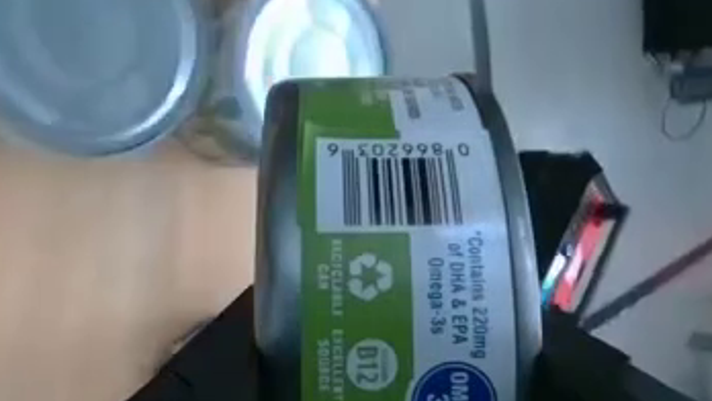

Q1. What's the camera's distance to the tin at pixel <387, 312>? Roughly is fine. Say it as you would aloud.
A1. eight centimetres

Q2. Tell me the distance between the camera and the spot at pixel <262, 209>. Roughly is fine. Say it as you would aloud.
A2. nine centimetres

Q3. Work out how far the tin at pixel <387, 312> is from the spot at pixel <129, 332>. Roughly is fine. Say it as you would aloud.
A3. twenty-five centimetres

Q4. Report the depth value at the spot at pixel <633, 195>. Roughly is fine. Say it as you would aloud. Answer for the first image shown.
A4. two hundred fifty-five centimetres

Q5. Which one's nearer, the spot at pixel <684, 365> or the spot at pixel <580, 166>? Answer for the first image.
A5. the spot at pixel <580, 166>

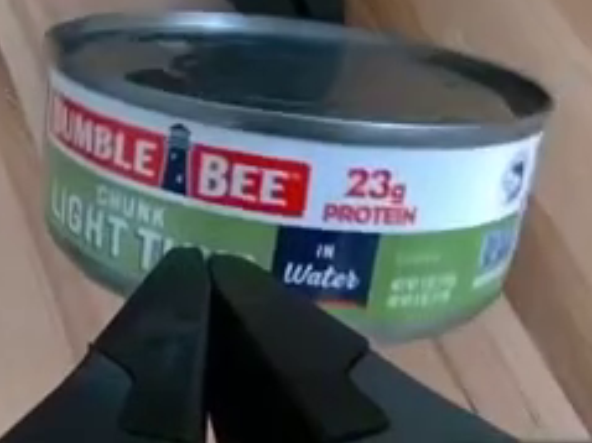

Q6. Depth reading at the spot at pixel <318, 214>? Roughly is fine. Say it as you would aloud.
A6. twelve centimetres

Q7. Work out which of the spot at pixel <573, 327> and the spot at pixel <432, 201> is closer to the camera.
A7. the spot at pixel <432, 201>

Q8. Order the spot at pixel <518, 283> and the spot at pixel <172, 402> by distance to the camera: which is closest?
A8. the spot at pixel <172, 402>

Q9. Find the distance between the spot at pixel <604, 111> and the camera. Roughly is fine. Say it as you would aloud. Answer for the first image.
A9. two hundred thirty-eight centimetres

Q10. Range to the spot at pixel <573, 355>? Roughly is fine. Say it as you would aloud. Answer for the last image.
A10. eighteen centimetres

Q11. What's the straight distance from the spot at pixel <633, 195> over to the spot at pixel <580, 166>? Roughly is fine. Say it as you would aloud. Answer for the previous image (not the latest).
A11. one hundred ten centimetres

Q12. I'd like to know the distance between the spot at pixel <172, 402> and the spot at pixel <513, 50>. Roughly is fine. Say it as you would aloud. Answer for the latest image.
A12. fifteen centimetres

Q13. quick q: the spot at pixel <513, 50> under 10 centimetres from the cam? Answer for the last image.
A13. no

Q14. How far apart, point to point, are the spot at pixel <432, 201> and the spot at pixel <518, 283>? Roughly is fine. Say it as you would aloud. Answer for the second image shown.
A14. seven centimetres

